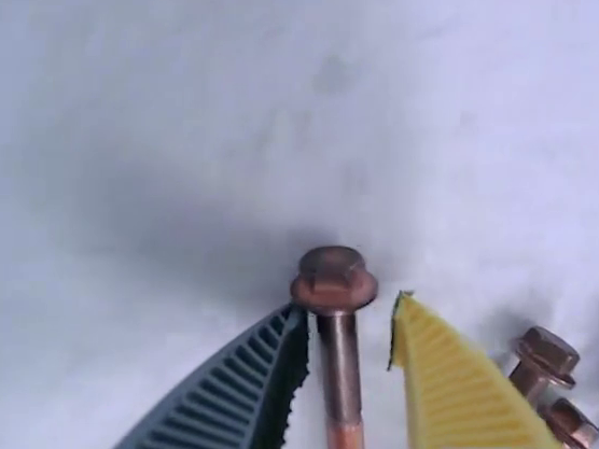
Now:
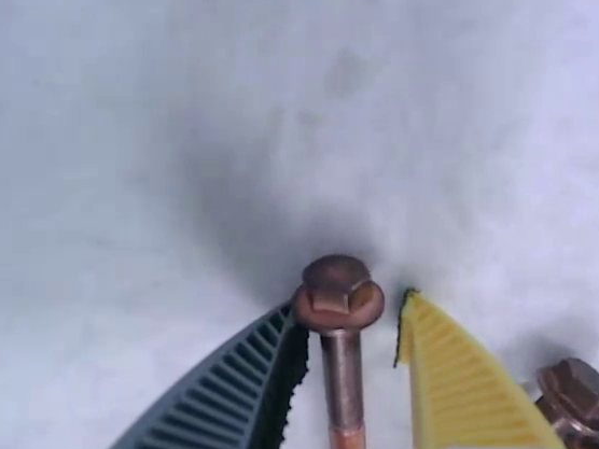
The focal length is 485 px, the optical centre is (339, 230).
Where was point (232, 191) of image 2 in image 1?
[224, 198]
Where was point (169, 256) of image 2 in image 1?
[161, 273]
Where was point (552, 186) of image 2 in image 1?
[501, 172]
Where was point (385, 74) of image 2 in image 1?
[359, 80]
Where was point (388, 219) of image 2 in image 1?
[370, 213]
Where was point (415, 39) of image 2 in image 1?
[382, 49]
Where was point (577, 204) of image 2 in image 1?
[522, 186]
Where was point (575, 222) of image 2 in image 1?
[522, 202]
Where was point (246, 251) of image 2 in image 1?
[239, 259]
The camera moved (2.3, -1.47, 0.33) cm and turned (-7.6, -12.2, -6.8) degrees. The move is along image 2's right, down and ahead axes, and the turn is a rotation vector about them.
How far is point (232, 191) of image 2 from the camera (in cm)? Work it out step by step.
In image 1: (224, 198)
Lens distortion: small
Without the rotation = (224, 198) rotated by (7.6, 12.2, 6.8) degrees = (336, 127)
Disparity in x = 336 - 232 = 104 px
Pixels from centre = 336 - 339 = -3 px
Depth = (focal length · move right - pixels from centre · move ahead) / disparity = (485 · 2.3 - (-3) · 0.33) / 104 = (1115.5 - (-0.99)) / 104 = 1116.49 / 104 = 10.7 cm
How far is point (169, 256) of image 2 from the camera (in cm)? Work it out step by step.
In image 1: (161, 273)
Lens distortion: small
Without the rotation = (161, 273) rotated by (7.6, 12.2, 6.8) degrees = (271, 194)
Disparity in x = 271 - 169 = 102 px
Pixels from centre = 271 - 339 = -68 px
Depth = (focal length · move right - pixels from centre · move ahead) / disparity = (485 · 2.3 - (-68) · 0.33) / 102 = (1115.5 - (-22.44)) / 102 = 1137.94 / 102 = 11.2 cm
